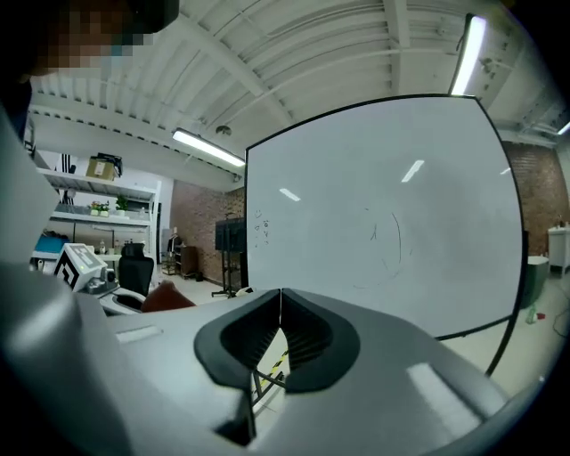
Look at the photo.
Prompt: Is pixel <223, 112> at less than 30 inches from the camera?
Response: no

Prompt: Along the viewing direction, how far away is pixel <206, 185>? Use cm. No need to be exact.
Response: 267

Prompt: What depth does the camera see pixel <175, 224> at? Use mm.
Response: 4597

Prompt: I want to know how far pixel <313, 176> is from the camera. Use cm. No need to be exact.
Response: 48

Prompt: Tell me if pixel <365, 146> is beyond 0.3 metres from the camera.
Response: yes

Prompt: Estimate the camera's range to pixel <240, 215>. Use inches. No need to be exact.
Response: 115

